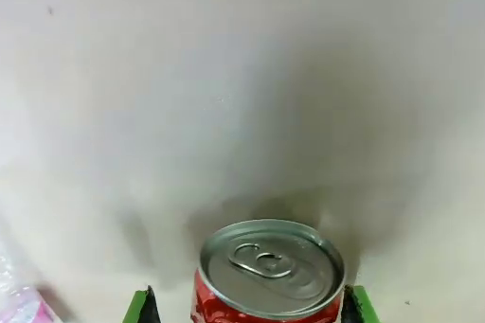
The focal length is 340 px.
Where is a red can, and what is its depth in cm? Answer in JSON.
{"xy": [270, 276], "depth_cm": 11.3}
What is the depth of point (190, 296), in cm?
16.3
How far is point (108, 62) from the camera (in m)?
0.11
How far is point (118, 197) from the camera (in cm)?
13.8
